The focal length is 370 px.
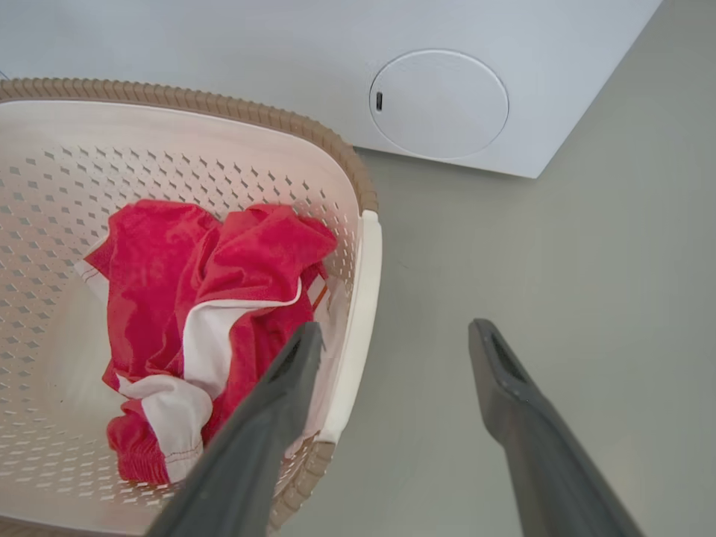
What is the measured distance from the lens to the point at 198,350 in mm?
238

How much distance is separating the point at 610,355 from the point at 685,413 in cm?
8.1

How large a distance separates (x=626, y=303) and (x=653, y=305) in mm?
27

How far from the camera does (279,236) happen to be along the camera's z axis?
10.54 inches

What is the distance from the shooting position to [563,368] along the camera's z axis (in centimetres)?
31.7

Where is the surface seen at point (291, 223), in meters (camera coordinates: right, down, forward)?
(-0.047, -0.032, 0.272)

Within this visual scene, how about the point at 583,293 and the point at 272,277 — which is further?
the point at 583,293

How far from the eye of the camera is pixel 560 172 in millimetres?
390

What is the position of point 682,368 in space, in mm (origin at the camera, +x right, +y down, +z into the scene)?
(302, 92, 307)

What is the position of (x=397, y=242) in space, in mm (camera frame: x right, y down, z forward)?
(40, -27, 370)

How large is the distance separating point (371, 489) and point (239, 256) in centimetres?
21.6

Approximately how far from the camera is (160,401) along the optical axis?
8.80 inches

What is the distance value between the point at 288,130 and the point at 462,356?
9.22 inches

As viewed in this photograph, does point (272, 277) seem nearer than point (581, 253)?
Yes

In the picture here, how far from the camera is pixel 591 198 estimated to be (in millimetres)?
377

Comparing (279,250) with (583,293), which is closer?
(279,250)

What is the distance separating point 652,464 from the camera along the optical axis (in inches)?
10.98

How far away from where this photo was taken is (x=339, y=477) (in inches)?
11.82

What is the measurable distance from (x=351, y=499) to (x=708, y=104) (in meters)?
0.589

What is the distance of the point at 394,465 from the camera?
298mm

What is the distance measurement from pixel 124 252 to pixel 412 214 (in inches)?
10.49
